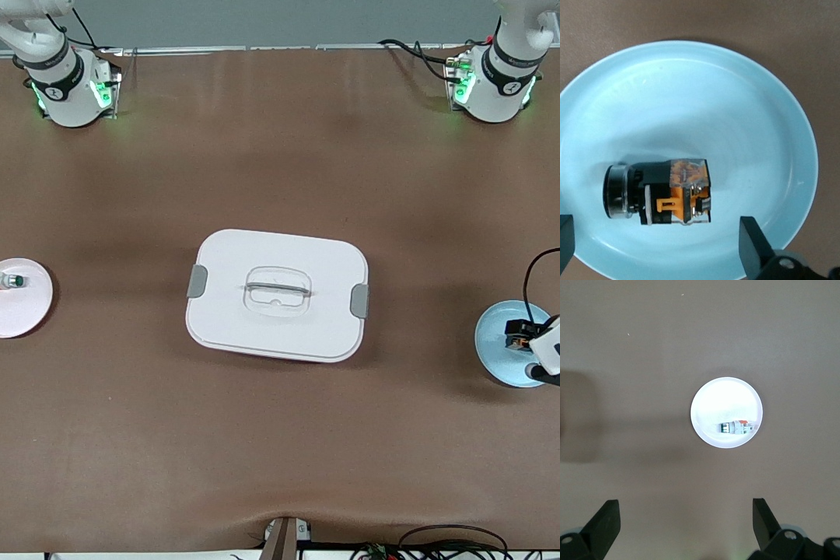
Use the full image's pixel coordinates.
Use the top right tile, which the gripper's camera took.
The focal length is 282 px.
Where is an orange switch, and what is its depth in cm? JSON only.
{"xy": [659, 193], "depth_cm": 16.8}
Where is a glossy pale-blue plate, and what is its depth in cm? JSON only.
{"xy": [780, 122], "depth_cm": 18.1}
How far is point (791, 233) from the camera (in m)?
0.20
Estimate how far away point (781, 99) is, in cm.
17.1
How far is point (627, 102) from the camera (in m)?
0.18
